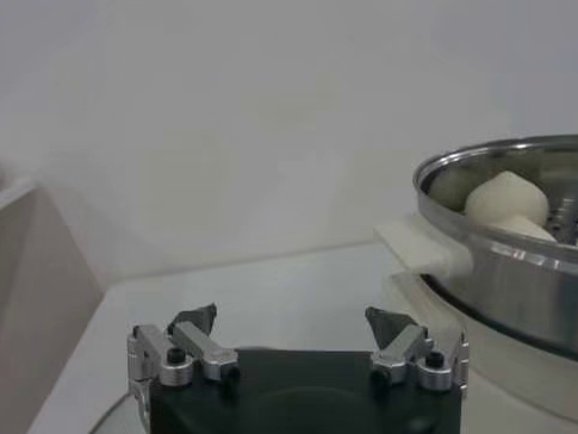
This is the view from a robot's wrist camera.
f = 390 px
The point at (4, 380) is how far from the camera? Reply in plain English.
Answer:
The camera is separated from the point at (4, 380) by 752 millimetres.
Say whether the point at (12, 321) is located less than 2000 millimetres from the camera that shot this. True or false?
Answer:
true
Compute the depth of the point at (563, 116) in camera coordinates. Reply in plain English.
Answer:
As far as I can tell, the point at (563, 116) is 652 millimetres from the camera.
